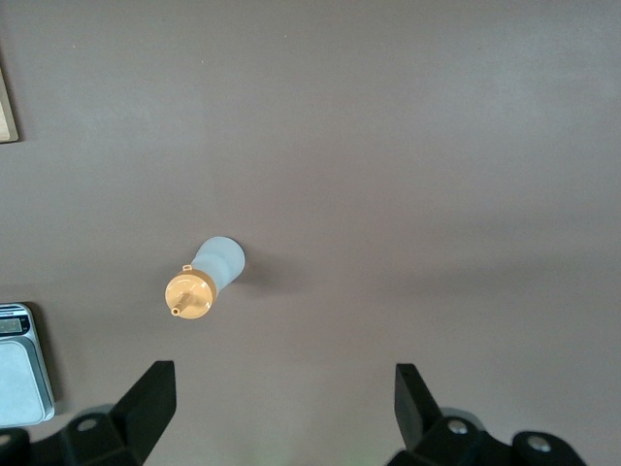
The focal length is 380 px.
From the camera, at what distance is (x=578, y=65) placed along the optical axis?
1.655 ft

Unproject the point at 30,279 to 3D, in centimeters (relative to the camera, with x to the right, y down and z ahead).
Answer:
(-44.2, 7.0, 58.2)

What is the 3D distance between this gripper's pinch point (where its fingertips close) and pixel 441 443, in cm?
7.9

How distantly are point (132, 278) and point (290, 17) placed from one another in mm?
443

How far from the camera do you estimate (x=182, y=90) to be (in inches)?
20.39

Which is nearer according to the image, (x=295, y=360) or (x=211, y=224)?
(x=211, y=224)

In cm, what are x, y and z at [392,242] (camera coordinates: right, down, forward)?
(11.8, 1.1, 56.0)

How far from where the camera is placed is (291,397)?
62.0 centimetres

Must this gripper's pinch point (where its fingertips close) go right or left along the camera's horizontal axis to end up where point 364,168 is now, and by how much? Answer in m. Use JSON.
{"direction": "right", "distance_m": 0.084}

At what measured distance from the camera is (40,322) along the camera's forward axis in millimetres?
598

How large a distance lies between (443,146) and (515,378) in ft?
1.294

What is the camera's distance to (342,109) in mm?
520

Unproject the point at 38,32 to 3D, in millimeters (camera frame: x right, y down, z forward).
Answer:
(-372, -274, 505)

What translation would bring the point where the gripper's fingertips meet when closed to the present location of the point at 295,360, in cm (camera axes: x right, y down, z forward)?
(-1.7, 14.3, 44.1)

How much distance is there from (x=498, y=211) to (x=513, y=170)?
6.1 centimetres

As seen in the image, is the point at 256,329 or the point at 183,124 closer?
the point at 183,124

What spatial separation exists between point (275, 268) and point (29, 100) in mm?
421

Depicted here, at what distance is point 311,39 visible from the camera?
1.645 ft

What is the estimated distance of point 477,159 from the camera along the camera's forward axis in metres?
0.532

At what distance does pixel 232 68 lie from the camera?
1.675ft

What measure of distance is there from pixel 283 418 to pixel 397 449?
20.2cm

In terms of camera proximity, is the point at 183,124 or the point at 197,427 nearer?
the point at 183,124

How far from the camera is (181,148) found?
535 mm

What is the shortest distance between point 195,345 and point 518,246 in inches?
20.61

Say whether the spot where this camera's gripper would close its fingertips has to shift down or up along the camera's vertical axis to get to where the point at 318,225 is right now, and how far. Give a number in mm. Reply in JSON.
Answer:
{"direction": "up", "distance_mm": 73}
